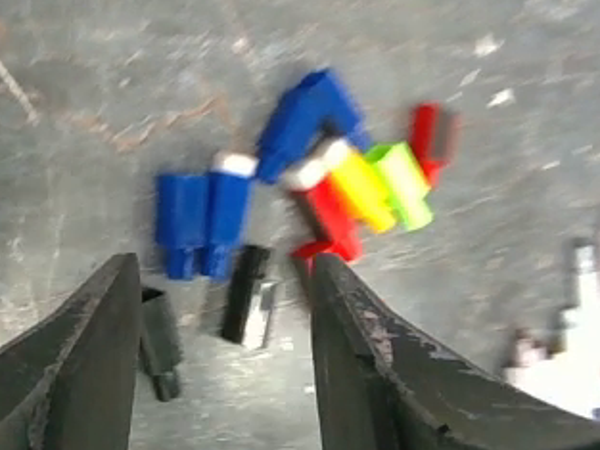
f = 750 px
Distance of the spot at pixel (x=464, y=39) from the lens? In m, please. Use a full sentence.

From where the picture was taken, the spot at pixel (x=464, y=39) is about 0.32 m away.

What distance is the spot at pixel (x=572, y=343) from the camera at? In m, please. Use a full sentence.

Looking through the camera, the spot at pixel (x=572, y=343) is about 0.36 m away.

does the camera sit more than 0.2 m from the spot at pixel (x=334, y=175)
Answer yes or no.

yes

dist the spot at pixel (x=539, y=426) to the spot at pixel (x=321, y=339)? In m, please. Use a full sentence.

Measured in 3D, the distance from the spot at pixel (x=539, y=426) to the spot at pixel (x=321, y=339) is 0.06 m.

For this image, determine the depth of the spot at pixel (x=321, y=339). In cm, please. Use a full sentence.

In this image, the depth of the spot at pixel (x=321, y=339) is roughly 13 cm.

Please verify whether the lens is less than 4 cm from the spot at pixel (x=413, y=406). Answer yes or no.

no

